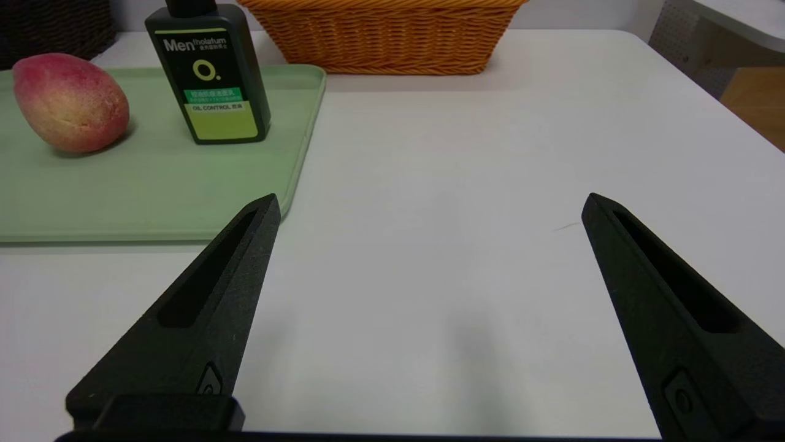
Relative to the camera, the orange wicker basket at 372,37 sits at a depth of 40.8 centimetres.
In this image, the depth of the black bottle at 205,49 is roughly 28.5 centimetres.
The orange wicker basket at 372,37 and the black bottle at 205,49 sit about 18.0 centimetres from each other.
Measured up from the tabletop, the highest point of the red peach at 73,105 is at 7.2 centimetres.
